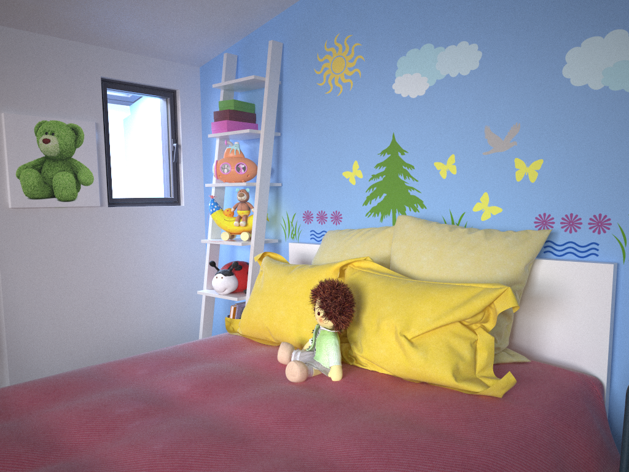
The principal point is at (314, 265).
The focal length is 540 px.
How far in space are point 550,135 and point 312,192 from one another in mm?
1207

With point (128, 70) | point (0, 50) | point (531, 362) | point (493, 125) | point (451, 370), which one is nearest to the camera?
point (451, 370)

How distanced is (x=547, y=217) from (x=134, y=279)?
7.24ft

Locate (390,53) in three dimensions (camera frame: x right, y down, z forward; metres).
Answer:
(0.34, -0.96, 2.45)

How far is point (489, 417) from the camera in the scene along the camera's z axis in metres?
1.48

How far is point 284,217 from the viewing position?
9.83 ft

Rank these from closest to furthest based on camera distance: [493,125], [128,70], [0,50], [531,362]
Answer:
[531,362], [493,125], [0,50], [128,70]

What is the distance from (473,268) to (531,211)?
1.30 ft

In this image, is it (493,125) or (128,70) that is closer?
(493,125)

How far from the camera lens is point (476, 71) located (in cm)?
220

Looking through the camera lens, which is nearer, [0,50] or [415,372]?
[415,372]

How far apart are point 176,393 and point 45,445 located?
16.0 inches

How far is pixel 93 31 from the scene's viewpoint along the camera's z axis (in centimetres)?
271

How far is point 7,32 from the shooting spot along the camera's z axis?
2533mm

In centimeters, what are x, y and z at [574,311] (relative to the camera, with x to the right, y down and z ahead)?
(94, 16, 196)

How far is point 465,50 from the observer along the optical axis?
2218 mm

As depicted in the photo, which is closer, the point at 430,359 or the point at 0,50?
the point at 430,359

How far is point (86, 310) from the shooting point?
2925mm

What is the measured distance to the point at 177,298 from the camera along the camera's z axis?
132 inches

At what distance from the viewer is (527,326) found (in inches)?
81.8

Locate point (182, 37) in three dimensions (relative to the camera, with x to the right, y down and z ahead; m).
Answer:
(-0.71, -1.23, 2.93)

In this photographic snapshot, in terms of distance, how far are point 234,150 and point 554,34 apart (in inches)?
63.6

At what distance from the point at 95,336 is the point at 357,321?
1747mm
